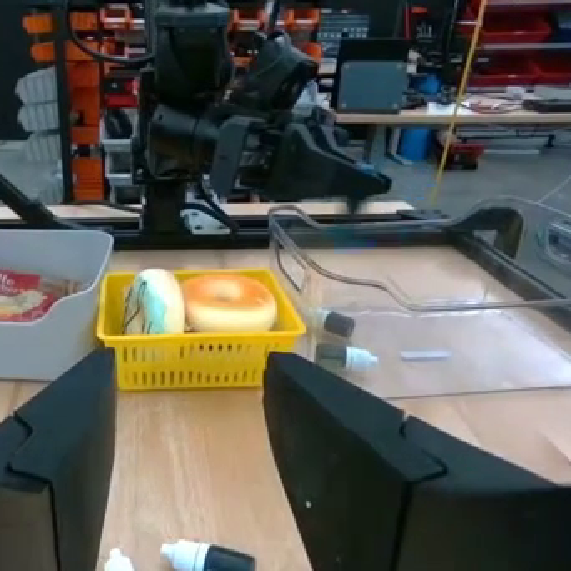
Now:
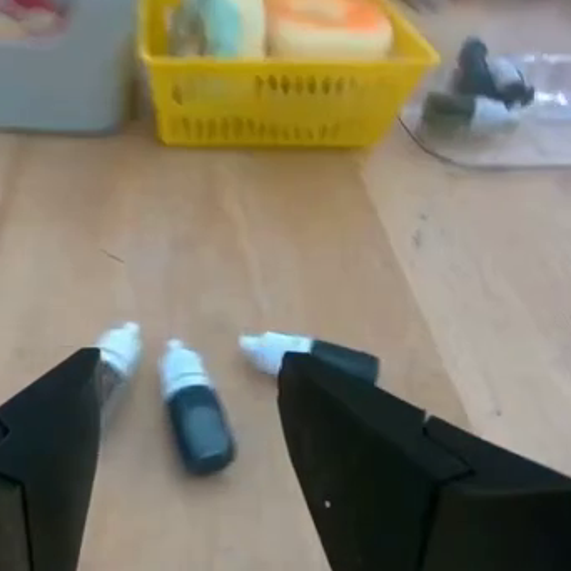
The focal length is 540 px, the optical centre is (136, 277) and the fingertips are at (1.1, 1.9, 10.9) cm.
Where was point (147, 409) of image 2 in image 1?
out of view
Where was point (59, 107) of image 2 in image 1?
[43, 364]
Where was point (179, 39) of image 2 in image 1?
[129, 315]
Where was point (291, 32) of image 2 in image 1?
[203, 312]
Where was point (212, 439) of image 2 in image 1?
out of view
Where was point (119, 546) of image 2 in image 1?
out of view
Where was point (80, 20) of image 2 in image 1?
[59, 310]
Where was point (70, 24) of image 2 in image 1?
[53, 312]
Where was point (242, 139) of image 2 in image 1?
[174, 385]
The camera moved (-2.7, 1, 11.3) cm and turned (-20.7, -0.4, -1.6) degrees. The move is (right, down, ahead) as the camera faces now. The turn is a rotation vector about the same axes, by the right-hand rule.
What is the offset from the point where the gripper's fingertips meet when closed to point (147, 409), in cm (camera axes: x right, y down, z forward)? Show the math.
Same point in image 1: out of view, so can't triangulate
Estimated depth ≈ 19.4 cm
Right of the camera = (x - centre x) · depth / focal length = (147 - 136) · 19.4 / 540 = 0.4 cm
Down from the camera = (y - centre y) · depth / focal length = (409 - 277) · 19.4 / 540 = 4.7 cm
From the fingertips = (right, down, depth) - fingertips = (0.4, 4.7, 19.4) - (1.1, 1.9, 10.9) = (-0.7, 2.8, 8.5) cm
Between the fingers? no
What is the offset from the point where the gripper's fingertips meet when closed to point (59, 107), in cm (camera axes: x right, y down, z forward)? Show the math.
Same point in image 1: (43, 364)
Lens distortion: small
Without the rotation = (43, 364) rotated by (20.7, 0.4, 1.6) degrees = (46, 164)
Disparity in y = 164 - 107 = 57 px
Pixels from centre = 164 - 277 = -113 px
Depth = (focal length · move down - pixels from centre · move ahead) / disparity = (540 · 1 - (-113) · 11.3) / 57 = (540 - (-1276.9)) / 57 = 1816.9 / 57 = 31.9 cm
Right of the camera = (x - centre x) · depth / focal length = (59 - 136) · 31.9 / 540 = -4.5 cm
Down from the camera = (y - centre y) · depth / focal length = (107 - 277) · 31.9 / 540 = -10.0 cm
From the fingertips = (right, down, depth) - fingertips = (-4.5, -10.0, 31.9) - (1.1, 1.9, 10.9) = (-5.6, -11.9, 21.0) cm
Between the fingers? no
